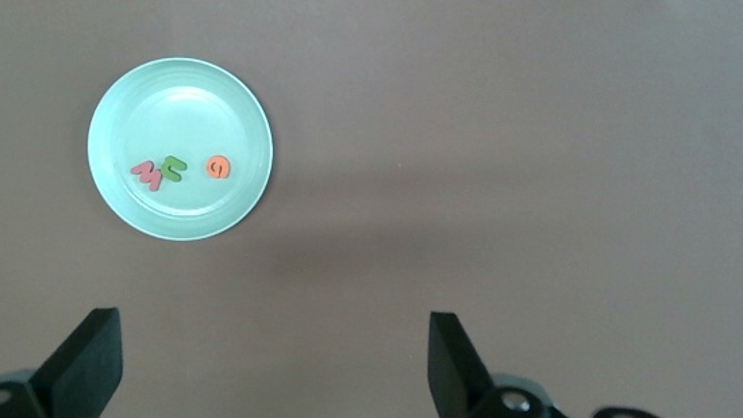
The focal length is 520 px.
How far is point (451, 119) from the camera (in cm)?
58.3
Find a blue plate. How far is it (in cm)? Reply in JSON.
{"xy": [180, 133], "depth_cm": 58.1}
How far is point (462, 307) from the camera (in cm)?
60.1
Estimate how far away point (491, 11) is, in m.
0.57
